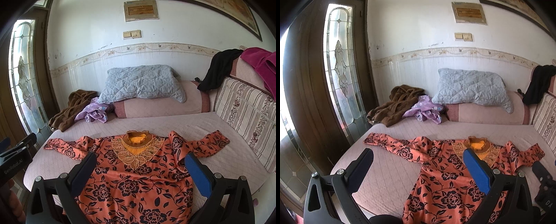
Tell me if the grey quilted pillow at column 141, row 84 is farther away than the point at column 80, row 88.
A) Yes
B) No
B) No
Along the viewing direction, how far away is the point at column 137, row 158?
A) 436mm
B) 288mm
A) 436mm
The pink bed at column 198, row 124 is how far from the camera?
A) 622mm
B) 408mm
C) 268mm
A) 622mm
Camera distance of the pink bolster at column 160, row 107?
A) 762mm
B) 1340mm
A) 762mm
nearer the camera? the point at column 89, row 86 or the point at column 170, row 92
A) the point at column 89, row 86
B) the point at column 170, row 92
B) the point at column 170, row 92
